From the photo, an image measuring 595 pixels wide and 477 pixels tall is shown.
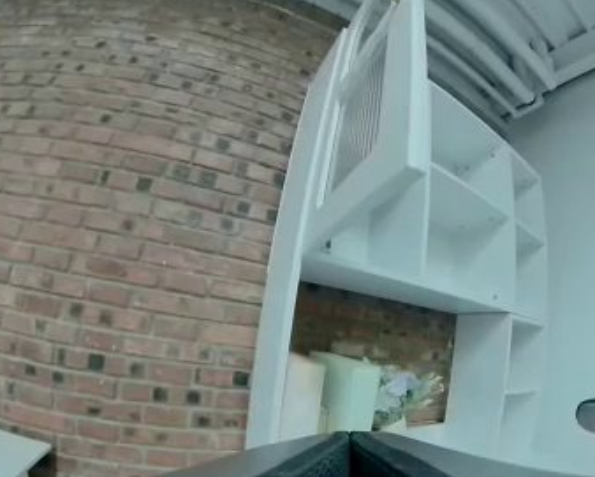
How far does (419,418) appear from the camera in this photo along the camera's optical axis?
75.9cm

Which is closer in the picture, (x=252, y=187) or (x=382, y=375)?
(x=382, y=375)

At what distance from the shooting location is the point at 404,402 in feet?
1.52

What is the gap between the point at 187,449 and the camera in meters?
0.55

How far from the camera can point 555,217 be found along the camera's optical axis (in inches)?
39.66

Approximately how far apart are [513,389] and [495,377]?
0.308 ft

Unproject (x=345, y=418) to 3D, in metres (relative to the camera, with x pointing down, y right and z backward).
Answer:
(0.315, 0.077, -0.394)

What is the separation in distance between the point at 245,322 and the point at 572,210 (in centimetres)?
155.4

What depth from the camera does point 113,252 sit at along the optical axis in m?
0.64

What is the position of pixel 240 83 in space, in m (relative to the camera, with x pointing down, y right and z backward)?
(-0.520, -0.199, -0.879)

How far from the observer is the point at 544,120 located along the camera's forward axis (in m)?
1.20

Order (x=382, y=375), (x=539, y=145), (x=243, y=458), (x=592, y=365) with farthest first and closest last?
(x=539, y=145) → (x=592, y=365) → (x=382, y=375) → (x=243, y=458)

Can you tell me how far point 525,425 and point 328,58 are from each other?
140.0 cm

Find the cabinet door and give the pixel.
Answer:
(372, 101)

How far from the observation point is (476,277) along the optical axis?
31.15 inches

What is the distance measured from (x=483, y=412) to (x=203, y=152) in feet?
3.84

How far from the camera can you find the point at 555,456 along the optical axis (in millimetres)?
492

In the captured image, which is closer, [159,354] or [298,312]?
[159,354]
